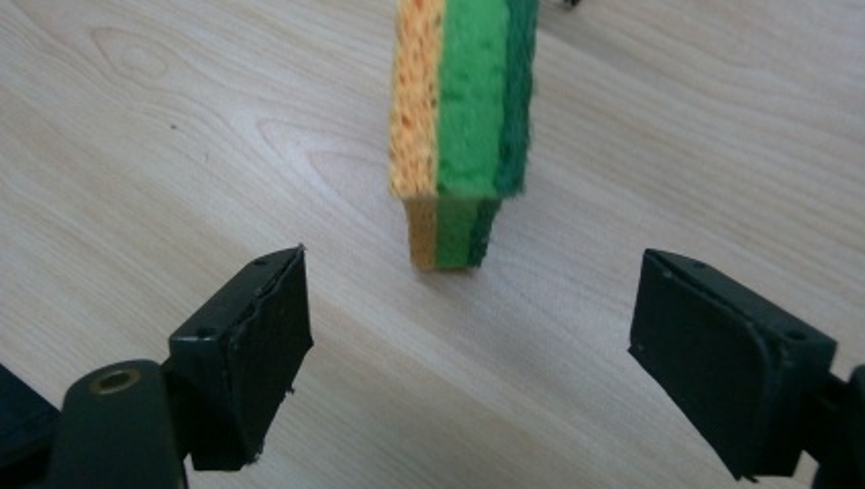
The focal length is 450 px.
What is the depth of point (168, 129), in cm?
19.2
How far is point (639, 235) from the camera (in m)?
0.171
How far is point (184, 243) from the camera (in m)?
0.179
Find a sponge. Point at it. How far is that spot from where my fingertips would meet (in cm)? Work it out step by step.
Where the fingertips would meet: at (466, 270), depth ≈ 11.2 cm
Sponge: at (464, 37), depth ≈ 8.0 cm
Forward = object depth − fingertip depth = 8.0 − 11.2 = -3.2 cm
Right of the fingertips ≈ -0.3 cm
Down from the fingertips ≈ -4.4 cm
Total distance = √(forward² + right² + down²) = √((-3.2)² + (-0.3)² + (-4.4)²) = 5.4 cm
